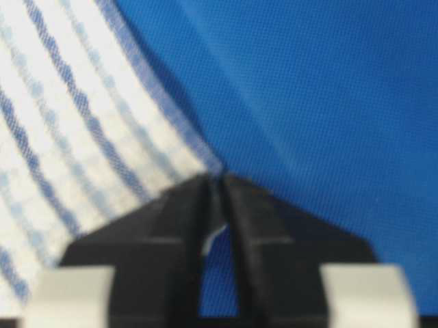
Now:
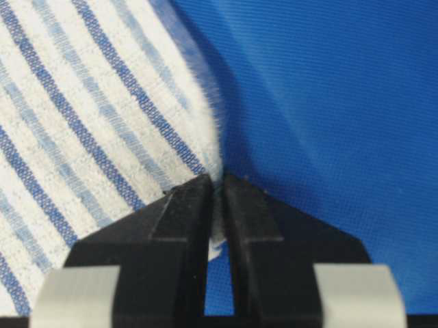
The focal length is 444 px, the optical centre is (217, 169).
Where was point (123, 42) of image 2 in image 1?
[110, 52]
